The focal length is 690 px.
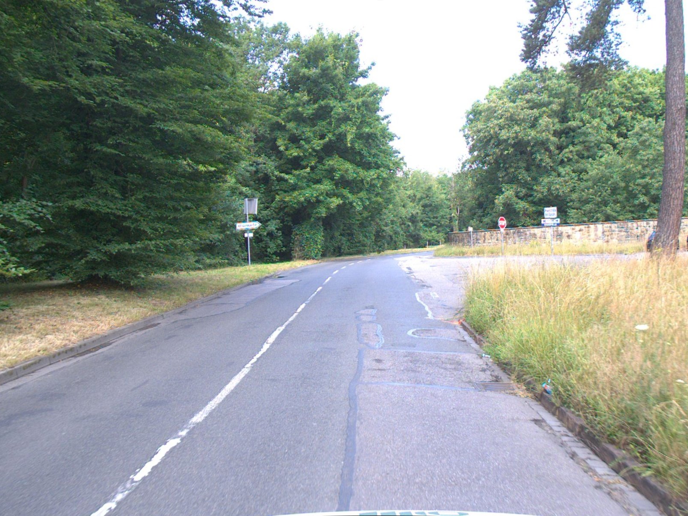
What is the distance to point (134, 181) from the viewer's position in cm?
2135

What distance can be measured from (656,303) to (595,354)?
188cm

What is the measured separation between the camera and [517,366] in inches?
322

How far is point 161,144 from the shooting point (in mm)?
21801

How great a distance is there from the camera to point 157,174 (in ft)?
75.5

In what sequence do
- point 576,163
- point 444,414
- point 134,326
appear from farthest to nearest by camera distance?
point 576,163
point 134,326
point 444,414

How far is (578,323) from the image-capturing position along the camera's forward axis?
24.6ft

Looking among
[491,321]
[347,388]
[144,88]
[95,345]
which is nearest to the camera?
[347,388]

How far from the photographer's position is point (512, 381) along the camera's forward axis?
799cm

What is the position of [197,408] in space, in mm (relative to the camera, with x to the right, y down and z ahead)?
(-1413, 1383, 6794)

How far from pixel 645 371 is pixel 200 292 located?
17.9 metres

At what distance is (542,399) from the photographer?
281 inches

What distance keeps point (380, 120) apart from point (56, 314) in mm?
49258

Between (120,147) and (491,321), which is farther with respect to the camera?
(120,147)

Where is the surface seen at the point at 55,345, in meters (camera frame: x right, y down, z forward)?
(-4.62, 1.34, 11.39)

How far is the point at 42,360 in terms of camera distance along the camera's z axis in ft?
34.5

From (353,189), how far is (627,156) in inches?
1231

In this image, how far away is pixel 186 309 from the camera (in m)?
17.9

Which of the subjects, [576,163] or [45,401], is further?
[576,163]

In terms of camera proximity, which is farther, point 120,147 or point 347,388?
point 120,147

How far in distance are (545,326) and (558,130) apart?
246ft

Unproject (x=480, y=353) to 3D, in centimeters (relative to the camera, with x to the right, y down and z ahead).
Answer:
(196, 130, 990)

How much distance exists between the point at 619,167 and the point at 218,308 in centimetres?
5641
